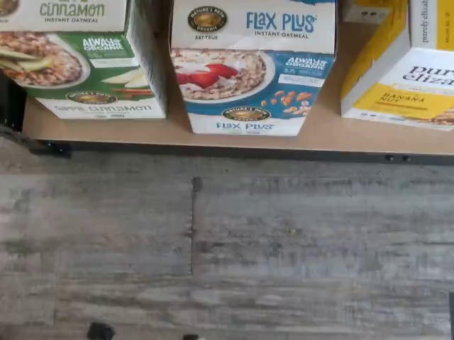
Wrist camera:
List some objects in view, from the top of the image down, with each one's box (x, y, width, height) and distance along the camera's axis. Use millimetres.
yellow oatmeal box: [341, 0, 113, 130], 370 mm
blue oatmeal box: [171, 0, 165, 136], 342 mm
green oatmeal box: [0, 0, 167, 119], 382 mm

